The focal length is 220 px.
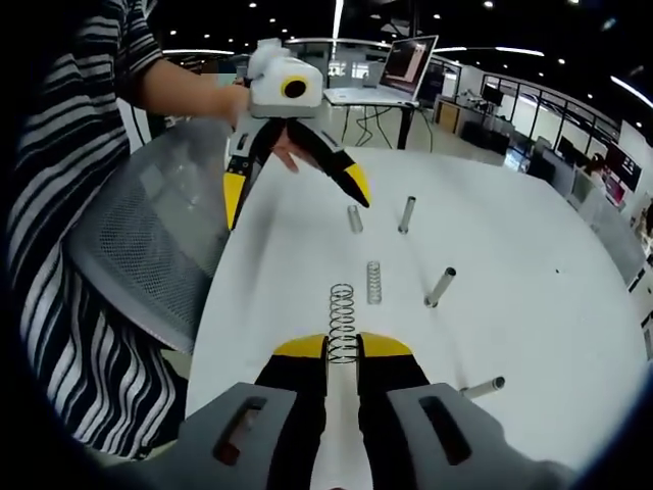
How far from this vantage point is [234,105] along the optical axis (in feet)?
0.697

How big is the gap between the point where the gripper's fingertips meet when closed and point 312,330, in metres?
0.083

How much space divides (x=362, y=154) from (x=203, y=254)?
45.2cm

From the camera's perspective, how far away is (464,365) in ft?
0.537

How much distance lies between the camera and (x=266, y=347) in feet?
0.600

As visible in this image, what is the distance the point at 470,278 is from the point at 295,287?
8.99 inches

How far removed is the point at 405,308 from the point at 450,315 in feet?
0.183

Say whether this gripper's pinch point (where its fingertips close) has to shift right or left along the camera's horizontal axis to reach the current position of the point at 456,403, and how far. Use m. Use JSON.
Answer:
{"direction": "right", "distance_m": 0.032}

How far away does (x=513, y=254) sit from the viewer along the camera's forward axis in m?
0.281

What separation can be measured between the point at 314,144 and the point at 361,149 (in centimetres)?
39.2

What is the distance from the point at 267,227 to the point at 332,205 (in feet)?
0.367

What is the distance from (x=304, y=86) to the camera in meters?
0.173

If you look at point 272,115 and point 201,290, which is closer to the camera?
point 272,115

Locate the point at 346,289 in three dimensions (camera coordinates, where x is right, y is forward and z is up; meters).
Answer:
(0.014, 0.237, -0.053)

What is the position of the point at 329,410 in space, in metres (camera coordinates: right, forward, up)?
(-0.004, 0.141, -0.142)

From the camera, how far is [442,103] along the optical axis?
3.908 m

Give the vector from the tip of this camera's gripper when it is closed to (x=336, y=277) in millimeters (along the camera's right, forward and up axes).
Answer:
(-2, 124, 21)

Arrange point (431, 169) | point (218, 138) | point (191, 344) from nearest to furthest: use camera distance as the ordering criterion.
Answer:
point (191, 344) < point (218, 138) < point (431, 169)

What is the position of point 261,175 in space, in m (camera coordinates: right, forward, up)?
(-0.160, 0.444, 0.148)

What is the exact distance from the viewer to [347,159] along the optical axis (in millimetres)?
224

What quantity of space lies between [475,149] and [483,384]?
492.1cm

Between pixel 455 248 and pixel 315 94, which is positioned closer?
pixel 315 94

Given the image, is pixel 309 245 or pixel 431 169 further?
pixel 431 169

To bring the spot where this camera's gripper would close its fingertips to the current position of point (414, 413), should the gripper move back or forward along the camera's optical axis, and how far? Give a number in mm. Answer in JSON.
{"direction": "back", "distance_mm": 83}

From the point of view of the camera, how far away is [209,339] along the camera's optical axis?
18.0 cm

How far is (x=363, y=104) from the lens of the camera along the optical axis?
506mm

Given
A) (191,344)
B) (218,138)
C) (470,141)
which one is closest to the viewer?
(191,344)
